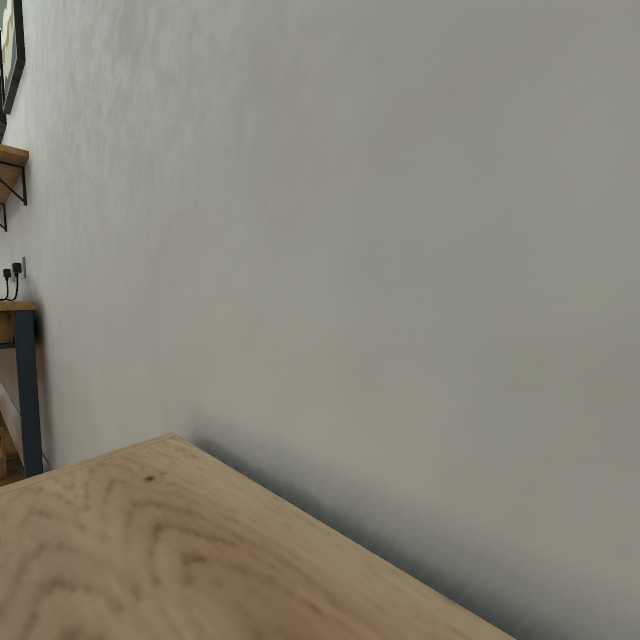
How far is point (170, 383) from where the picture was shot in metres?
0.44

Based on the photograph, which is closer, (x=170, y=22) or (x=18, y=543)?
(x=18, y=543)

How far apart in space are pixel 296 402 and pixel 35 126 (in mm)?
1272

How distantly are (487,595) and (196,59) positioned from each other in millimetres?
531

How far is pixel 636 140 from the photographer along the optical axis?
0.13 meters

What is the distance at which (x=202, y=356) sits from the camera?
1.229ft

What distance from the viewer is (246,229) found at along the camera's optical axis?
306 mm

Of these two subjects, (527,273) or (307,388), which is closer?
(527,273)

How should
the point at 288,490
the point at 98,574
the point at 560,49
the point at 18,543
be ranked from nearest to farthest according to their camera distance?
the point at 560,49 < the point at 98,574 < the point at 18,543 < the point at 288,490

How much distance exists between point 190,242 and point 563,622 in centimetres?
43.2

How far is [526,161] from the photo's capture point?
0.16 m

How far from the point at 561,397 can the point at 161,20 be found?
577mm

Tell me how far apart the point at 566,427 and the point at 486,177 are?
0.436ft

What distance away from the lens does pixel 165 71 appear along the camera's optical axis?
0.40 metres

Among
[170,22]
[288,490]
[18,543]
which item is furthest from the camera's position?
[170,22]

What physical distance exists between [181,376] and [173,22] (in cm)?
43.4

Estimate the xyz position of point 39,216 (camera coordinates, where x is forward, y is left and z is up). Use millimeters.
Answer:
(991, 887, 327)

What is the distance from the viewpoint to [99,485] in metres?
0.27

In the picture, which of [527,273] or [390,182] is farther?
[390,182]

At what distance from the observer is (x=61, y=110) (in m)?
0.74

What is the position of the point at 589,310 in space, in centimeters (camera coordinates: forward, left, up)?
(14.4, -12.4, 0.4)

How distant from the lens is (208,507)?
0.797ft

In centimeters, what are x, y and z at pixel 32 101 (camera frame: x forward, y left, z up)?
(96.4, 88.4, 67.2)
